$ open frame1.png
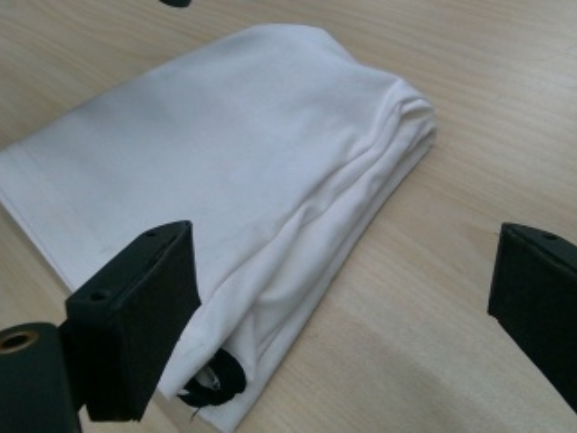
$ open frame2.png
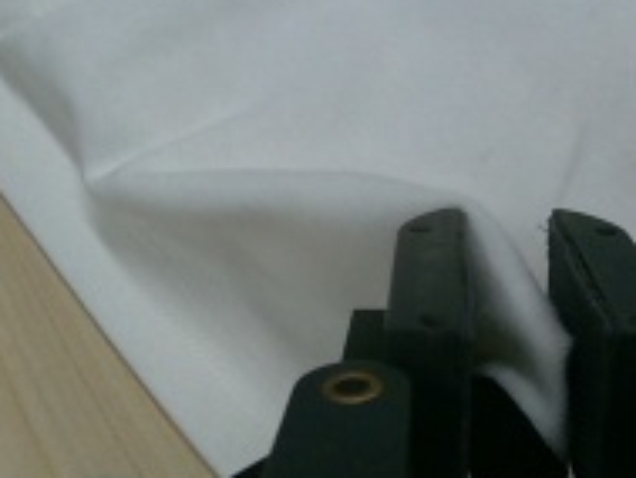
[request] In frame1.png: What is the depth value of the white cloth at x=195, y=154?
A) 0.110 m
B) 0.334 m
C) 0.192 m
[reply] C) 0.192 m
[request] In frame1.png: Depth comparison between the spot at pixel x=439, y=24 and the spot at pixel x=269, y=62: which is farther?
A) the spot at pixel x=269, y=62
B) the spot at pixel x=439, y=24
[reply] B) the spot at pixel x=439, y=24
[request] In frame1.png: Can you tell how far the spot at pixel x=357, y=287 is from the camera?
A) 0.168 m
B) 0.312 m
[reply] A) 0.168 m
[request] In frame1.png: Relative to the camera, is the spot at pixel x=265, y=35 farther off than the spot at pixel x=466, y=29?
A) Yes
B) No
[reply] B) No
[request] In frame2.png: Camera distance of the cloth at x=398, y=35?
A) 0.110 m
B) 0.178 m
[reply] B) 0.178 m
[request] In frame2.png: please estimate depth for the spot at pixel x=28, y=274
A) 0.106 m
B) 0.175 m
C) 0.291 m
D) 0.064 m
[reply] B) 0.175 m
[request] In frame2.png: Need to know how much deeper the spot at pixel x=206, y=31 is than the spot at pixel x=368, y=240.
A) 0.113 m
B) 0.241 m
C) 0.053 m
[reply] C) 0.053 m
